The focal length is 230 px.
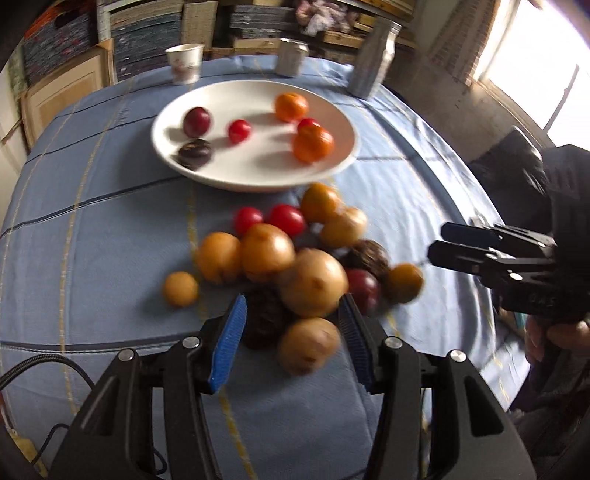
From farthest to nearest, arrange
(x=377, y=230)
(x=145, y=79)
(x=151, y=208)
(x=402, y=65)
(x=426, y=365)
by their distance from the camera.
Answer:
(x=402, y=65)
(x=145, y=79)
(x=377, y=230)
(x=151, y=208)
(x=426, y=365)

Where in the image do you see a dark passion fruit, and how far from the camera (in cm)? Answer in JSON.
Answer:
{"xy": [195, 152], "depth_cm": 19.8}

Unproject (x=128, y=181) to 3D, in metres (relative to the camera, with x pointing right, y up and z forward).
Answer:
(-0.189, 0.072, 0.206)

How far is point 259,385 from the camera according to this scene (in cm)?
14.3

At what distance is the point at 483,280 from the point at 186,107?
0.376 m

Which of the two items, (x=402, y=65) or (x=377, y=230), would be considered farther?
(x=402, y=65)

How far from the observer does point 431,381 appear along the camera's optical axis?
0.062m

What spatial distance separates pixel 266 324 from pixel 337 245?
0.088 m

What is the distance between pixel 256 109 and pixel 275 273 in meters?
0.266

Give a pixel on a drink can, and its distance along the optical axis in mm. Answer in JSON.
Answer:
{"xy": [291, 57], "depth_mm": 362}

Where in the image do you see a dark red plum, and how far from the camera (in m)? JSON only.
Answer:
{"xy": [197, 121], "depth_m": 0.222}

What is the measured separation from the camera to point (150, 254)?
0.175m

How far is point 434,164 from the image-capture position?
34.1cm

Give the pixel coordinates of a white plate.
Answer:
(258, 177)

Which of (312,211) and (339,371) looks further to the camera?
(312,211)

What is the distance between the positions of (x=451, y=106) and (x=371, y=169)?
1.446 metres

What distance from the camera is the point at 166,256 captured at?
6.99 inches

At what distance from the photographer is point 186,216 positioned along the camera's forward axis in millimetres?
199

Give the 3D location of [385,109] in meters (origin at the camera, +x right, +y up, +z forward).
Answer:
(0.209, 0.298, 0.412)

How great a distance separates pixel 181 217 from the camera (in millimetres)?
198

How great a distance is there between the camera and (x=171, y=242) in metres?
0.184

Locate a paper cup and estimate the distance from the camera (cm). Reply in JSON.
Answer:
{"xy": [184, 63], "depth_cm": 29.7}
